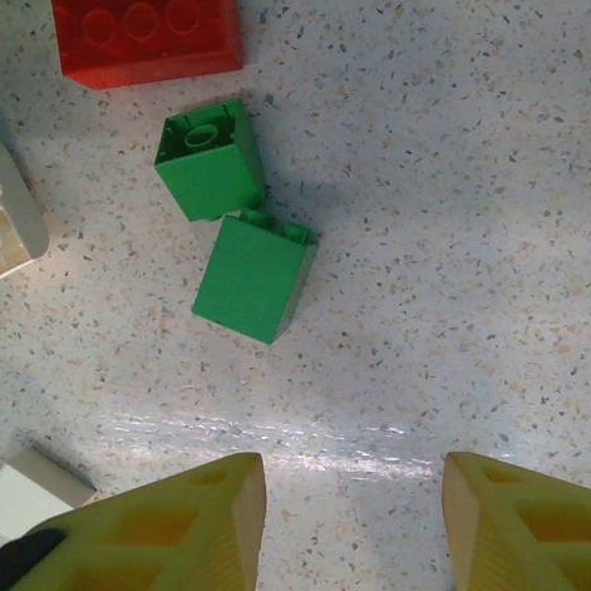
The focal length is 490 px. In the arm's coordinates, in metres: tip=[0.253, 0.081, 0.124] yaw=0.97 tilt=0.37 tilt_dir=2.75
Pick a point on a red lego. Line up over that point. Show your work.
Red lego: at (149, 33)
Spot straight below the gripper: (373, 352)
Error right in the picture ≈ -0.080 m
Error up in the picture ≈ 0.122 m
Picture right, in the arm's axes = (cos(yaw), sin(yaw)) = (cos(0.97), sin(0.97)) = (0.565, 0.825)
Picture up, in the arm's axes = (-sin(yaw), cos(yaw)) = (-0.825, 0.565)
Move = error right · picture right + error up · picture up = -0.080 · (0.565, 0.825) + 0.122 · (-0.825, 0.565) = (-0.146, 0.003) m
Target = tip + move = (0.253, 0.081) + (-0.146, 0.003) = (0.107, 0.084) m
Length of the move = √((-0.146)² + 0.003²) = 0.146 m
Lined up to begin with (within 0.02 m)? 0.146 ≥ 0.02, so no
